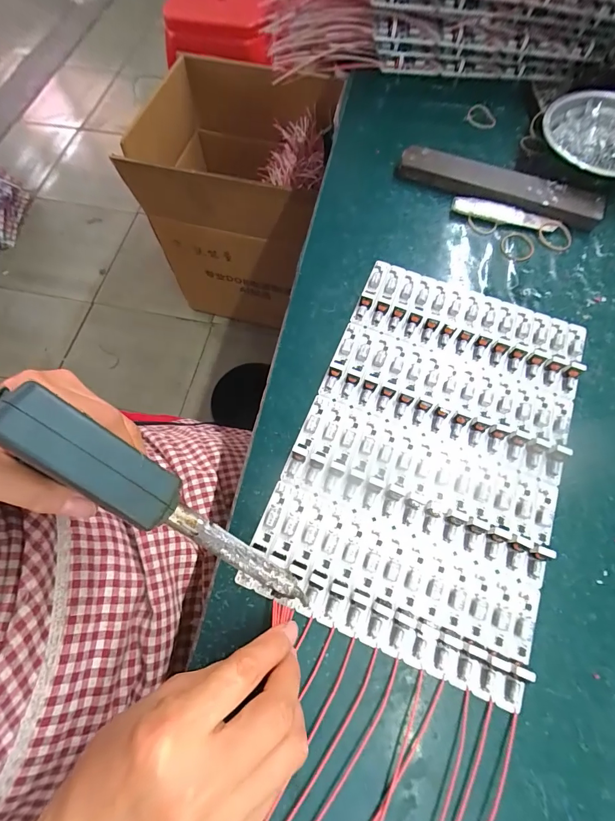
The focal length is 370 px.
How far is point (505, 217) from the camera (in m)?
0.357
